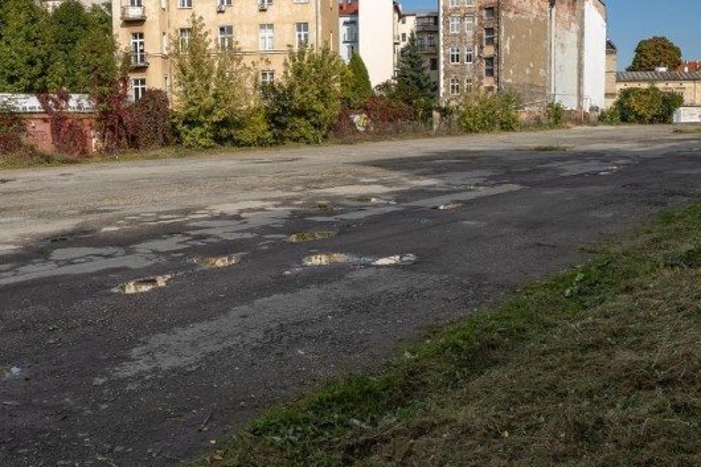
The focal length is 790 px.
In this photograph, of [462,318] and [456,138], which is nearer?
[462,318]

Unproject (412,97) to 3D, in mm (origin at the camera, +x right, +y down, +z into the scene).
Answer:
(4620, -10298, 59750)

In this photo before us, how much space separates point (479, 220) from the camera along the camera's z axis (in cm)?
1304

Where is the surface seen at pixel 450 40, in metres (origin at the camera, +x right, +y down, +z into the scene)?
(10.06, -19.54, 80.18)

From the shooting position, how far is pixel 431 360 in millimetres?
5834

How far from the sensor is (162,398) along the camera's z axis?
5233 millimetres

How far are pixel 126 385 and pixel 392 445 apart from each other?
2.15 meters

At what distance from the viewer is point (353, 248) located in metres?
10.7

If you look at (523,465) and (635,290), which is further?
(635,290)

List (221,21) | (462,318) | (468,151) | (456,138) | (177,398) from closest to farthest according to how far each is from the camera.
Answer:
(177,398) → (462,318) → (468,151) → (456,138) → (221,21)

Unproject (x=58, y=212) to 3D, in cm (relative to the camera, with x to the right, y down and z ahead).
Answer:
(-551, -40, 1466)

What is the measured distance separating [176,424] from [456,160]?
73.7 feet

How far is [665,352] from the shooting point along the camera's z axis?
5400 mm

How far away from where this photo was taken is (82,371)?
577 centimetres

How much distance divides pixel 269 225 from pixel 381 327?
6.09 metres

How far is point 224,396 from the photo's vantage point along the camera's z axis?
530 cm

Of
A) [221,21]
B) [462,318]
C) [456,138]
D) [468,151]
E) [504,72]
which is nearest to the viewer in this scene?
[462,318]

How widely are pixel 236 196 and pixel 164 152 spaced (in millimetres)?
18933

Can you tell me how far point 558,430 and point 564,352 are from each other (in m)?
1.51

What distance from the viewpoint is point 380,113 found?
165 feet

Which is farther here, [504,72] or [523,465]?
[504,72]

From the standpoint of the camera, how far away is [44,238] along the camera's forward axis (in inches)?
458

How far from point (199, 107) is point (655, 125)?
171 feet
